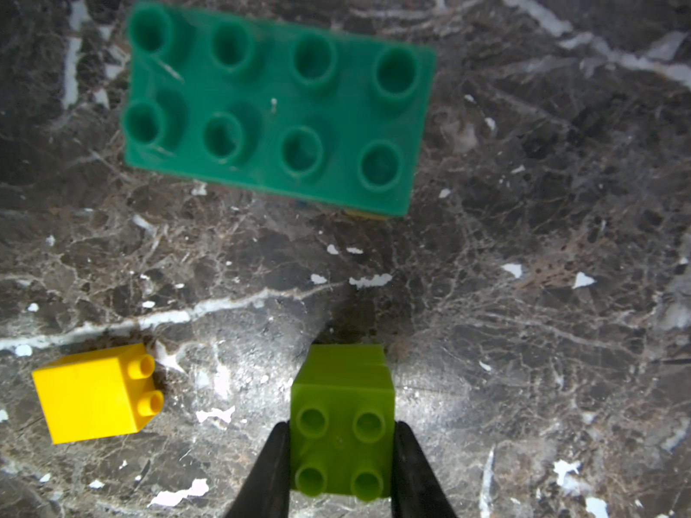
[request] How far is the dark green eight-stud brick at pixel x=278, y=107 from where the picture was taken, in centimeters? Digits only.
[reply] 6.0
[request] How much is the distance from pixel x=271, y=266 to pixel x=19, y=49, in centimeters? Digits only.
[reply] 13.0
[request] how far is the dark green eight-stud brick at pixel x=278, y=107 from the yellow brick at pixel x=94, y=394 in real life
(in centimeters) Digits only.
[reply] 13.2
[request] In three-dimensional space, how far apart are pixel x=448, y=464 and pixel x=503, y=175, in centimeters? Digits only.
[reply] 12.1
